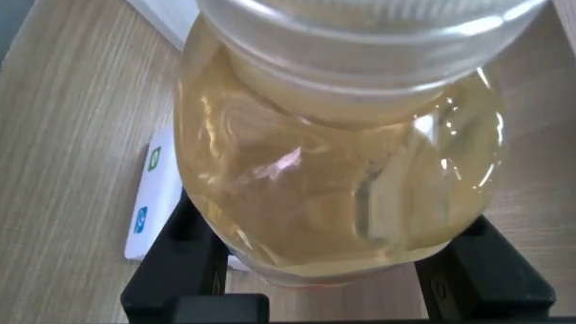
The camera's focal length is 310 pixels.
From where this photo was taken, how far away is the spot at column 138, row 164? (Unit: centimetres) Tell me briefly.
Roughly 22.2 cm.
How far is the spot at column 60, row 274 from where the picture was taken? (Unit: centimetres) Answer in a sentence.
The spot at column 60, row 274 sits about 17.7 cm away.
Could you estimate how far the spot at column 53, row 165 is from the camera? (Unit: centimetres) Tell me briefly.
Around 18.9 cm.
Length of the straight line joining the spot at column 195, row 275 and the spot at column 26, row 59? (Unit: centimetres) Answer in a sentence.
That's roughly 21.0 cm.
